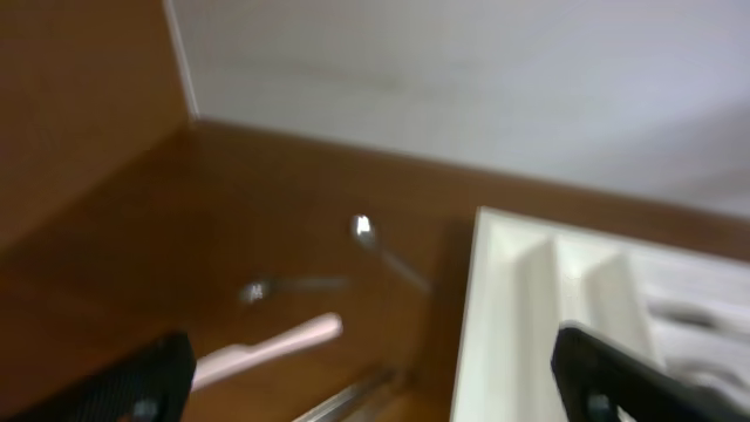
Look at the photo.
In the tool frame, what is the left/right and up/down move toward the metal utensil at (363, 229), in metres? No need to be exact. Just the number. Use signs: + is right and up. [-0.02, -0.18]
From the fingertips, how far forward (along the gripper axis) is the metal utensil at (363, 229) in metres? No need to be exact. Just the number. 0.39
